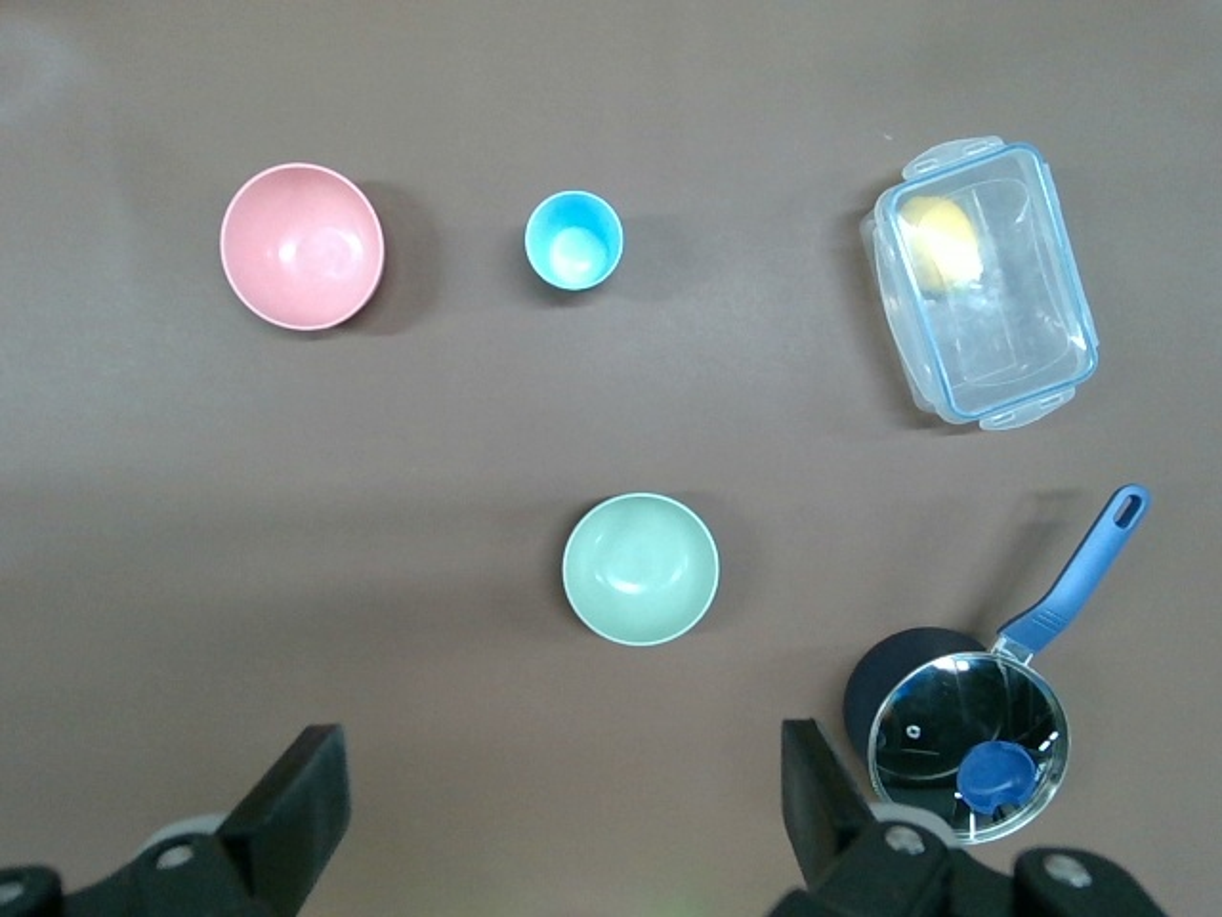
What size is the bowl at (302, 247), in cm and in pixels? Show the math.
True size ≈ 13.9 cm
Opposite edges: (301, 163), (301, 329)
Apparent size = 329 − 163 = 166 px
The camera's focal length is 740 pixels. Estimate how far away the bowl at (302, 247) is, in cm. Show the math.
Distance from the camera = focal length × true size ÷ apparent size = 740 × 13.9 ÷ 166 = 62.0 cm
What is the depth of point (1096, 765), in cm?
70.8
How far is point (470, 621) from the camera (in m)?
0.695
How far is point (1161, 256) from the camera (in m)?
0.657
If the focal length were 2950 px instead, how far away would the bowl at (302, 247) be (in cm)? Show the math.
Distance from the camera = focal length × true size ÷ apparent size = 2950 × 13.9 ÷ 166 = 247.0 cm
